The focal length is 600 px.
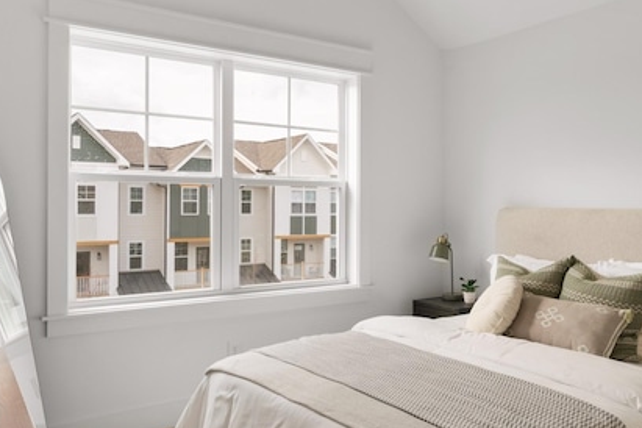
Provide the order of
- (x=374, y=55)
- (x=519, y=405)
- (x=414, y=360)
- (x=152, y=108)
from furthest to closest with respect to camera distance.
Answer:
1. (x=374, y=55)
2. (x=152, y=108)
3. (x=414, y=360)
4. (x=519, y=405)

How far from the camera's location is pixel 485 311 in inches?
120

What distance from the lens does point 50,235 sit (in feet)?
10.8

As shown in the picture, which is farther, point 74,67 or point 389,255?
point 389,255

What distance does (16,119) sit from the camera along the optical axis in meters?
3.22

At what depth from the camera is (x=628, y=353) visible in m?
2.63

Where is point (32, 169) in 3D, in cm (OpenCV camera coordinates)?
(-148, -23, 325)

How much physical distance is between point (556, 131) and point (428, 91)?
116 centimetres

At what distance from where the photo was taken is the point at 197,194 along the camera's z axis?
12.7 ft

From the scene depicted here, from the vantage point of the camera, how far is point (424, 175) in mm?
4673

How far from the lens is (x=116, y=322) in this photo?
136 inches

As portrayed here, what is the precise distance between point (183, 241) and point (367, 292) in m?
1.37

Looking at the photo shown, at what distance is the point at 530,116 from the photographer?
4069 millimetres

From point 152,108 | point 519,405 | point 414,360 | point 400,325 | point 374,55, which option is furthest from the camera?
point 374,55

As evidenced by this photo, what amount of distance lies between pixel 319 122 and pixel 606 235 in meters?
2.10

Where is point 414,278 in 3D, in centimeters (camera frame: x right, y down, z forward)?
(74, 51, 465)

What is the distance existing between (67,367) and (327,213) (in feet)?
6.39

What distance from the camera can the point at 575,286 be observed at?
2.95 metres

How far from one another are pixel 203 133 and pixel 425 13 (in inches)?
75.3

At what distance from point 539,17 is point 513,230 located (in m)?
1.44

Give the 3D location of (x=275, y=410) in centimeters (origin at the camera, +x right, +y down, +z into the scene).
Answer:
(-16, 72, 223)

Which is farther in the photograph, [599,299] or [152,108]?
[152,108]

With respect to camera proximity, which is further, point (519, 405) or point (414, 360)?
point (414, 360)
